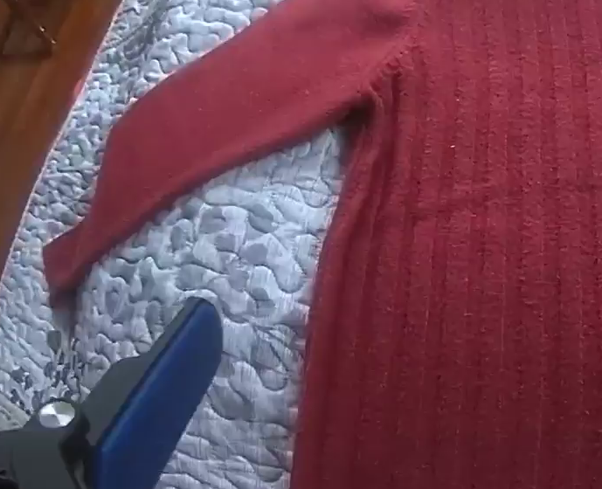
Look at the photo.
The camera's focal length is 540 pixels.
closer to camera: the spot at <238, 137> or the spot at <460, 270>?
(A) the spot at <238, 137>
(B) the spot at <460, 270>
B
closer to camera: the spot at <203, 463> or the spot at <314, 70>?
(A) the spot at <314, 70>
(B) the spot at <203, 463>
B
closer to camera: the spot at <414, 96> or the spot at <570, 346>?
(A) the spot at <414, 96>
(B) the spot at <570, 346>
B
What distance is the spot at <255, 431> from the camera at?
(A) 0.661 m
(B) 1.279 m
(C) 0.342 m
C
Distance from the spot at <314, 70> to the spot at <460, 270>?
(A) 0.206 m
(B) 0.396 m
A
